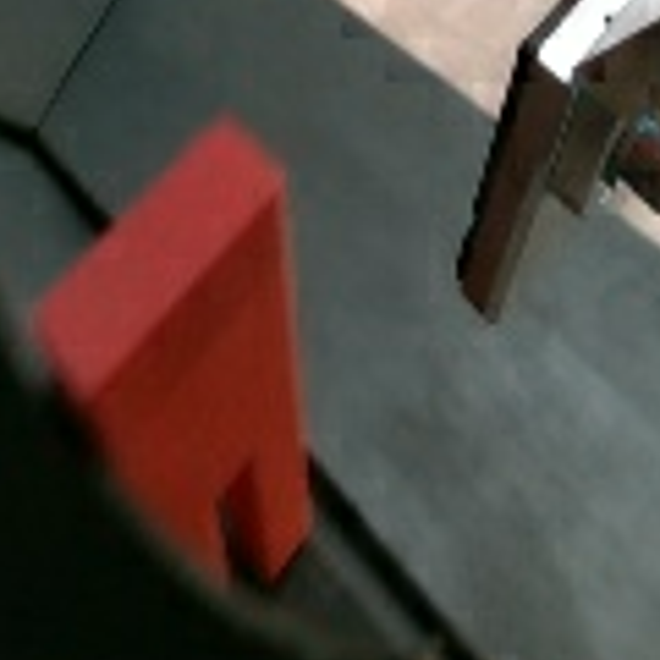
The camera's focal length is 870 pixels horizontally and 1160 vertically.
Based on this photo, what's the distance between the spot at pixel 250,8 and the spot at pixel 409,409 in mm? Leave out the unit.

232

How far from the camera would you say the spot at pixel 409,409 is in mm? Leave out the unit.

376

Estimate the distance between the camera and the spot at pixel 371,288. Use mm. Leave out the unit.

408

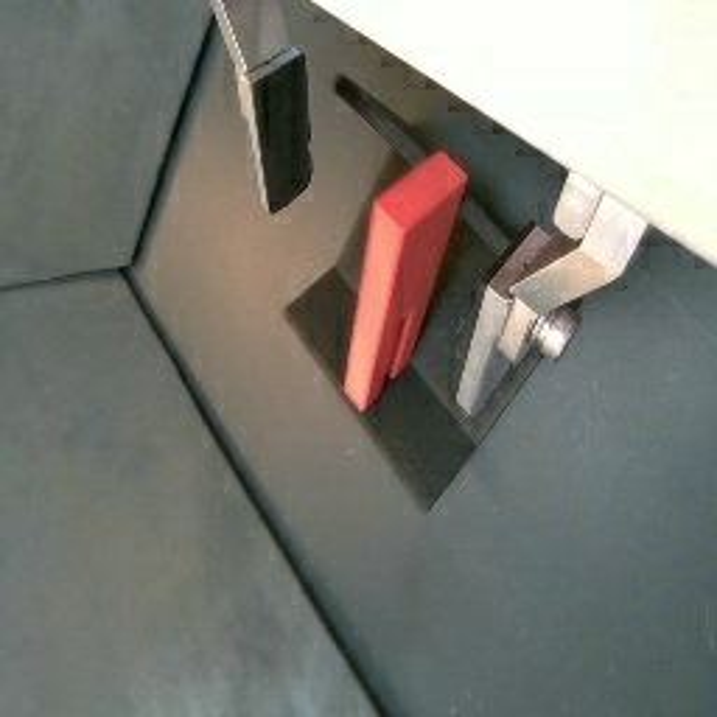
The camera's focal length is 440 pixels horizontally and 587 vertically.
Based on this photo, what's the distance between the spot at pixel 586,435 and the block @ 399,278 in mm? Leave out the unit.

120

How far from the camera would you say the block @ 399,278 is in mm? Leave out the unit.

173

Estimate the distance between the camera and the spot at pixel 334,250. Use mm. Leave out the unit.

283

